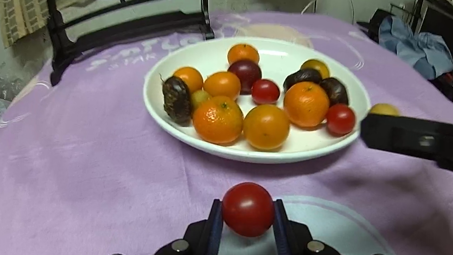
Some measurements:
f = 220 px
Prompt: How wide does the hand have to open to take the red cherry tomato (cm)? Tell me briefly.
Response: It measures about 3 cm.

Prompt: Can you see whether the red cherry tomato or the purple tablecloth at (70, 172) is farther from the camera? Tell me briefly.
Response: The purple tablecloth, it's more distant.

Prompt: Measure the straight-line distance from the purple tablecloth to the white plate at (176, 134). (Unit: cm) Tell me briefly.
Response: Just about 13 cm.

